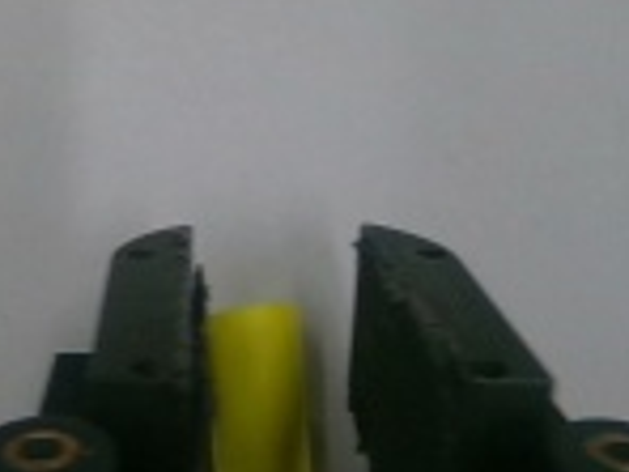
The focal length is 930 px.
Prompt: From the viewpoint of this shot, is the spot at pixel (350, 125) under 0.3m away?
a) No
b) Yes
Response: b)

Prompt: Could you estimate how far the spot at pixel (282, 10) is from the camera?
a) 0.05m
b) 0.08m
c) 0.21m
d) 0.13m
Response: d)

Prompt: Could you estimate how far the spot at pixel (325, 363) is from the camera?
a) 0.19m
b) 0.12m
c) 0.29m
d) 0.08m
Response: b)

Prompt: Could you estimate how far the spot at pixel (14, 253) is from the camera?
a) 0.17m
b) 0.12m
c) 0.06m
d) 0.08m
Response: b)

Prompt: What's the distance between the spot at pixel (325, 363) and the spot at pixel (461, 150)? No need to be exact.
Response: 0.03m

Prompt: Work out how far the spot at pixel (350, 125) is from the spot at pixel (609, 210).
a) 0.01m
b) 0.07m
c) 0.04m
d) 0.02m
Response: c)

